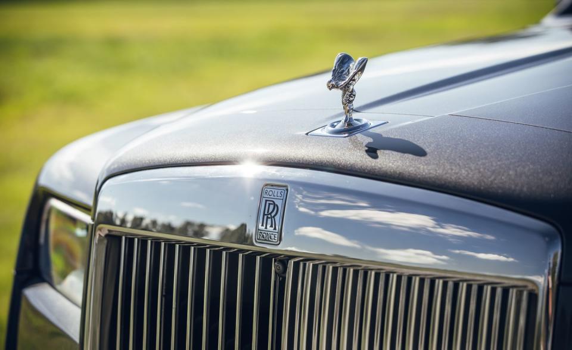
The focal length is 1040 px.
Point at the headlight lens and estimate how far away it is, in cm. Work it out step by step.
Pixel: (65, 247)
Endpoints: (60, 201), (71, 300)
Size in pixels = √((71 − 60)² + (300 − 201)²) = 100 px
Actual size ≈ 17.0 cm
Distance from the camera = focal length × actual size / size in pixels = 1040 × 17.0 / 100 = 176.8 cm
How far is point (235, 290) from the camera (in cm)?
141.8
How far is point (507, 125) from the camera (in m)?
1.357
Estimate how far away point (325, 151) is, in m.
1.378
